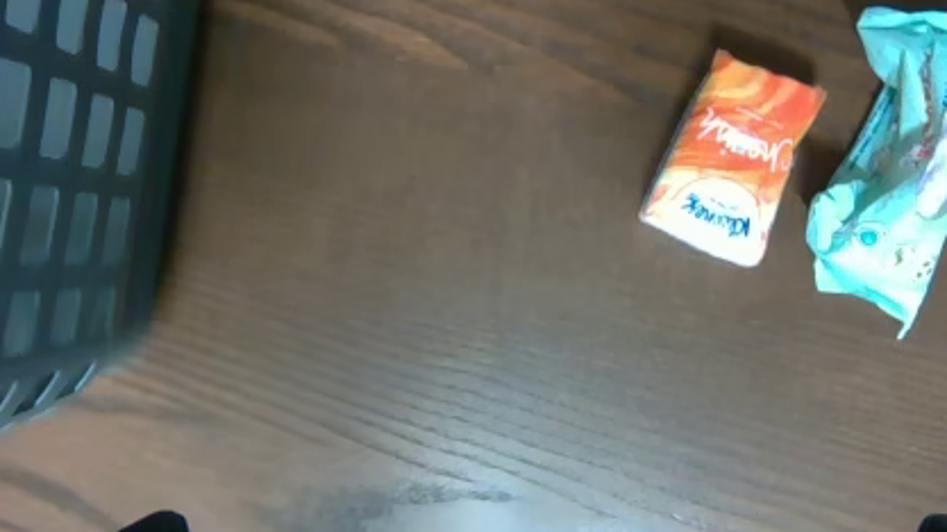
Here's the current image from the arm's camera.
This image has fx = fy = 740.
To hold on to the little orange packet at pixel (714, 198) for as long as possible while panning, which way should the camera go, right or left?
right
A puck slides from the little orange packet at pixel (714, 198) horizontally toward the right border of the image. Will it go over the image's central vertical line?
no
